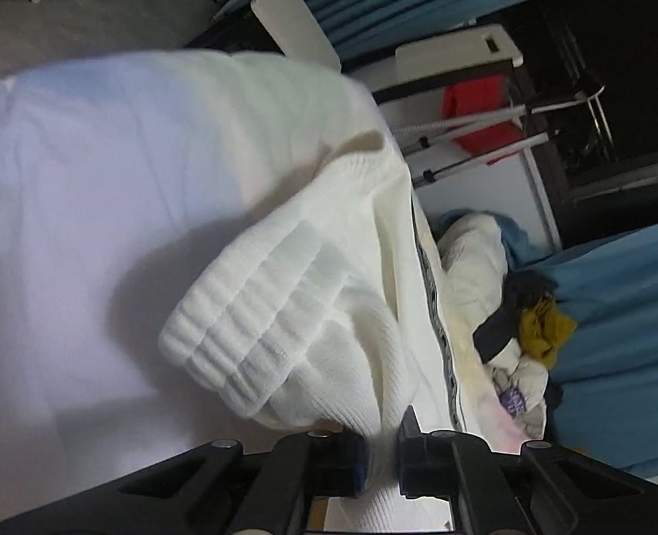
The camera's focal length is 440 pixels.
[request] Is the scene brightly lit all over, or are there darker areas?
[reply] The lighting is uneven, with a fairly bright surface in front and very dark areas at the upper right.
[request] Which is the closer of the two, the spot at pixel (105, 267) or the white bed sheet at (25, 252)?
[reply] The white bed sheet at (25, 252).
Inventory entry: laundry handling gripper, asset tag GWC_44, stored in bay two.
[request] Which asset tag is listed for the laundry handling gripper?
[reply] GWC_44
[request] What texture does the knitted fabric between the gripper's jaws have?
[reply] It has a ribbed knit texture, with raised bands across its folded end.
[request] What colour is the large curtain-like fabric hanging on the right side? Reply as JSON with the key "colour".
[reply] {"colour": "blue"}
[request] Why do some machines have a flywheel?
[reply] A flywheel stores rotational energy and helps keep the machine's speed steady.
